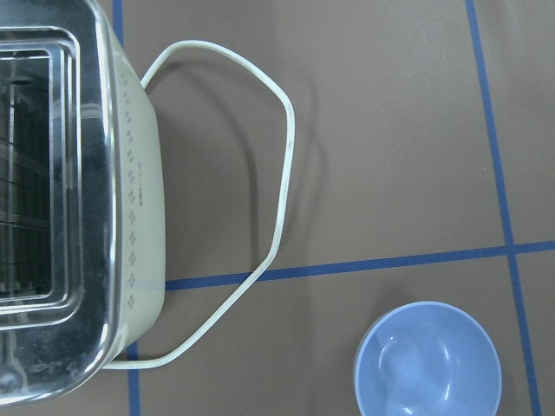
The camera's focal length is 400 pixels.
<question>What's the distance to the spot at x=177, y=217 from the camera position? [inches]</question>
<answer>about 15.6 inches</answer>
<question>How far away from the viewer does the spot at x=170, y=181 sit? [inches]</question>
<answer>about 15.7 inches</answer>
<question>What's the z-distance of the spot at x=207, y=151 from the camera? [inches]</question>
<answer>about 16.0 inches</answer>
